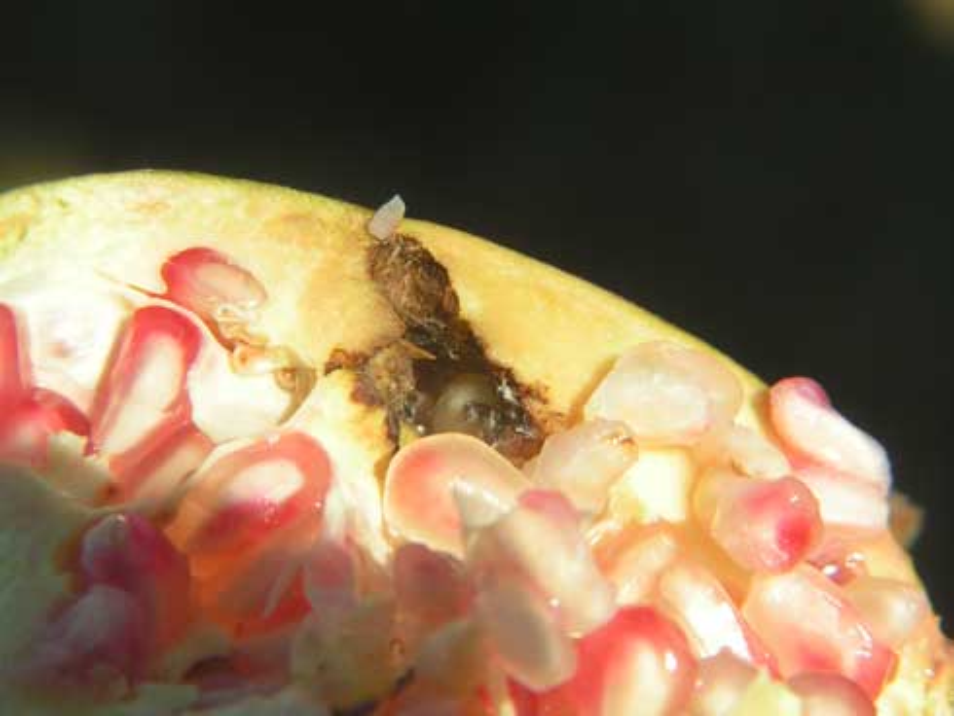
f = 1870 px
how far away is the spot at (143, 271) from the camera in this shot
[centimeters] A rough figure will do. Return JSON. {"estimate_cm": 12}
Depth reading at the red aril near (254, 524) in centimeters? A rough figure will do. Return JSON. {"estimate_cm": 11}
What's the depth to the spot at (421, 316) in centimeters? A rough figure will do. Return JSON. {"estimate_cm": 12}
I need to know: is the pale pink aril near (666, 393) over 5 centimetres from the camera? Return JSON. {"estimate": true}
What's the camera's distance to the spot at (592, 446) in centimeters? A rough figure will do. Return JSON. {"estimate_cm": 12}
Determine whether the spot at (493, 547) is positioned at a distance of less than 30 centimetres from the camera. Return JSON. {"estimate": true}
